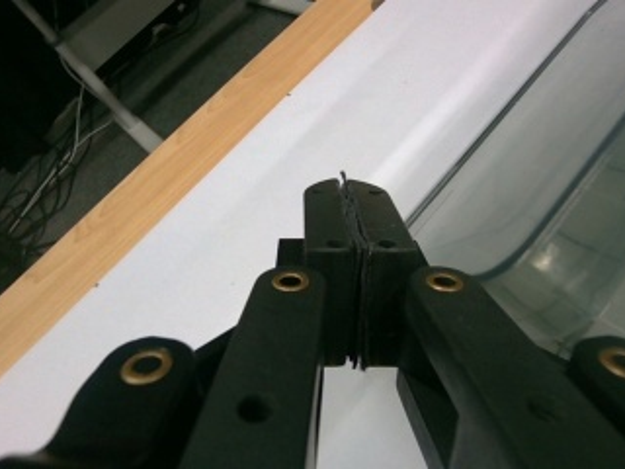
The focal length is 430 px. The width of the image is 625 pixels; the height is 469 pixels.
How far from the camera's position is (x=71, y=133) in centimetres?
171.9

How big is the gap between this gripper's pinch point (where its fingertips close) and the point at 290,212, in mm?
164

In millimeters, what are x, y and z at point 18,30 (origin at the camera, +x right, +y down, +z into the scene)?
(-1077, -748, 1539)

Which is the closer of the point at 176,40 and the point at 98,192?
the point at 98,192

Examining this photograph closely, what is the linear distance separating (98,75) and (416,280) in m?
1.971

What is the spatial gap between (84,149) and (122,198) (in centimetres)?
148.4

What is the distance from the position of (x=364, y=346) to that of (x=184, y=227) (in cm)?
23.1

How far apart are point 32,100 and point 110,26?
0.543 meters

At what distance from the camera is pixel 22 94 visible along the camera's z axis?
5.354ft

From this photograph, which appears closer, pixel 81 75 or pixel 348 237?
pixel 348 237

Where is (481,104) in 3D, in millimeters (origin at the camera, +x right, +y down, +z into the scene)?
(107, -82, 267)

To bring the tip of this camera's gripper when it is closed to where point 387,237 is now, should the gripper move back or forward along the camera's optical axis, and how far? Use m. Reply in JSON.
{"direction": "back", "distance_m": 0.021}

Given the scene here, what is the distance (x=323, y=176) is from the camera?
0.279m

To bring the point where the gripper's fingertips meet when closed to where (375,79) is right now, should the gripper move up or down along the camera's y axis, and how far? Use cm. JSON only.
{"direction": "up", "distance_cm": 11.6}

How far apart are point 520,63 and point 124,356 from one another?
0.296 metres

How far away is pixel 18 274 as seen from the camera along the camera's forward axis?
1278 mm

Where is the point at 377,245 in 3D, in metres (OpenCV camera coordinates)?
(0.013, 0.002, 0.087)

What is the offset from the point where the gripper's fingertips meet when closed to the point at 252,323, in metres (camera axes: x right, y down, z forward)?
(-0.019, 0.012, -0.044)

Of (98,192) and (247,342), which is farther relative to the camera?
(98,192)

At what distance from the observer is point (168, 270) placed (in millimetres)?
282

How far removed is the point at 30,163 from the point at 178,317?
6.027ft

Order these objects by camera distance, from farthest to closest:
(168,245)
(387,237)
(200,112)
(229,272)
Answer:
(200,112) > (168,245) > (229,272) > (387,237)

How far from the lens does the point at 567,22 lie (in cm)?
27.9

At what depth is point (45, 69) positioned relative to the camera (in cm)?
166.2

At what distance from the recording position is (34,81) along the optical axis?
5.413 ft

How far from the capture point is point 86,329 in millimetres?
279

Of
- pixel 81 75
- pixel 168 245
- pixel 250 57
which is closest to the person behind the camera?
pixel 168 245
